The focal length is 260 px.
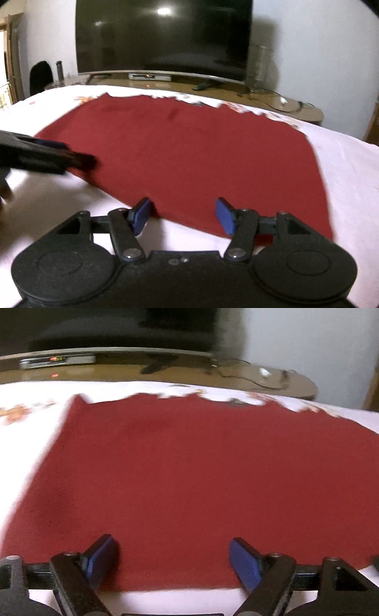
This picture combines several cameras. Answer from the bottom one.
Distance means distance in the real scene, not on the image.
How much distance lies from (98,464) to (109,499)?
0.138 feet

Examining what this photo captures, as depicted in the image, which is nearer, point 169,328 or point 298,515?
point 298,515

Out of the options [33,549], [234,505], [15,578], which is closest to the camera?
[15,578]

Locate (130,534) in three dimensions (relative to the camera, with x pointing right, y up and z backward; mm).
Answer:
(-36, -44, -152)

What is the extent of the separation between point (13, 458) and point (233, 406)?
27.5cm

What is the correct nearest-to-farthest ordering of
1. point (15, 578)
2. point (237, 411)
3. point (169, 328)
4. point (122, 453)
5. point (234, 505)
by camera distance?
point (15, 578), point (234, 505), point (122, 453), point (237, 411), point (169, 328)

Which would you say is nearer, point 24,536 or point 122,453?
point 24,536

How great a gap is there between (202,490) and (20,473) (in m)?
0.152

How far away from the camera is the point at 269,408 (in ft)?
1.191

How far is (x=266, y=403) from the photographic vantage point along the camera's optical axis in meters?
0.384

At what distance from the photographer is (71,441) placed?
0.225 meters

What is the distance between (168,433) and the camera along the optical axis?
0.251m

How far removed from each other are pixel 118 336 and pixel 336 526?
81.3 cm

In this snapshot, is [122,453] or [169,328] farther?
[169,328]

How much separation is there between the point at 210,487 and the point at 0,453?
200mm

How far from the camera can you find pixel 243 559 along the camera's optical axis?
119 millimetres

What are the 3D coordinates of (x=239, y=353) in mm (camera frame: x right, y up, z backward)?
(231, 495, -1108)

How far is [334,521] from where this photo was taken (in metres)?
0.188

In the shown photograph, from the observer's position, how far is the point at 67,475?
0.622 feet

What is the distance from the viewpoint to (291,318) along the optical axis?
1.029 m

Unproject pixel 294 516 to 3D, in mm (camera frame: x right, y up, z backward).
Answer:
(81, -40, -186)

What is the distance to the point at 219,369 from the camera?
89.1 cm

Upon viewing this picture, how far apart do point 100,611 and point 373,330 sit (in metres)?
1.660
